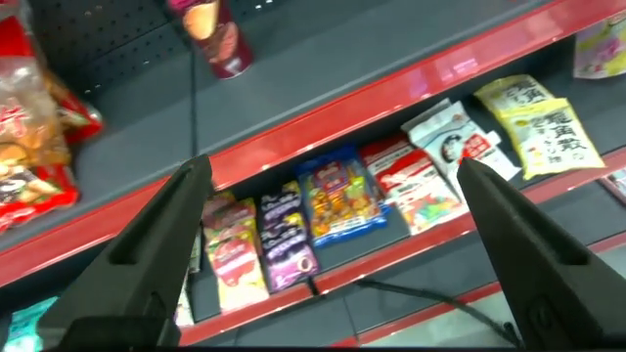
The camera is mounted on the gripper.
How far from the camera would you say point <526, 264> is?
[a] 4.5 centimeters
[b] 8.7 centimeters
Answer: b
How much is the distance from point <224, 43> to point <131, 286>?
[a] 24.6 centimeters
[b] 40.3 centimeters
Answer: b
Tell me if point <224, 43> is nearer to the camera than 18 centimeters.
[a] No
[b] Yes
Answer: a
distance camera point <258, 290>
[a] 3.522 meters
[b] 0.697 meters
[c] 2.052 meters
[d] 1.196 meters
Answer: b
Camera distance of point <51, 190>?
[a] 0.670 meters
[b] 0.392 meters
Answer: b
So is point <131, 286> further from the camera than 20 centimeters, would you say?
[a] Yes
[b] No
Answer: b
